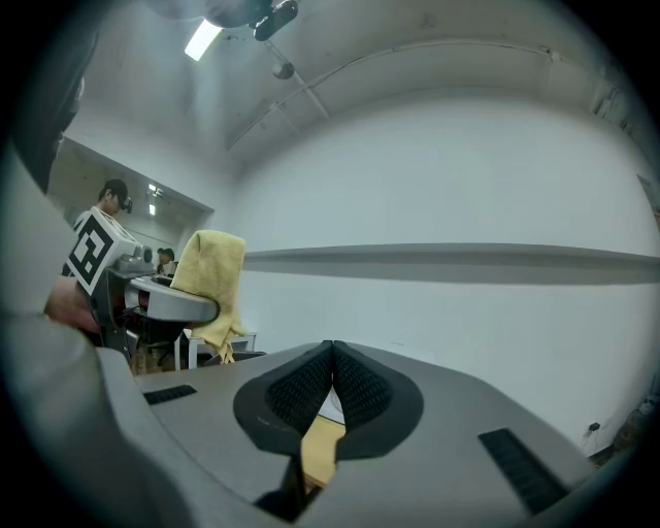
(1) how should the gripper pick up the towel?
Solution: pinch a fold of it between the fingers and lift slowly so it doesn't snag.
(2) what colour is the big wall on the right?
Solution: the wall is white.
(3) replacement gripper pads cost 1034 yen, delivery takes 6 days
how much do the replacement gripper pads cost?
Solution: they cost 1034 yen.
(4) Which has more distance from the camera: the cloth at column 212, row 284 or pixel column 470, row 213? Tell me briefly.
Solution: Pixel column 470, row 213, by depth.
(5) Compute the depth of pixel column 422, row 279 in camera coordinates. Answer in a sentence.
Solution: The camera is 749 mm from pixel column 422, row 279.
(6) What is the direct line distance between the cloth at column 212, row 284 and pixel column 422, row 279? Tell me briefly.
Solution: Roughly 857 mm.
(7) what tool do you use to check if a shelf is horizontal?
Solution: a spirit level
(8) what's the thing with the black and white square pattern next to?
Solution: it's next to a person wearing a dark cap.
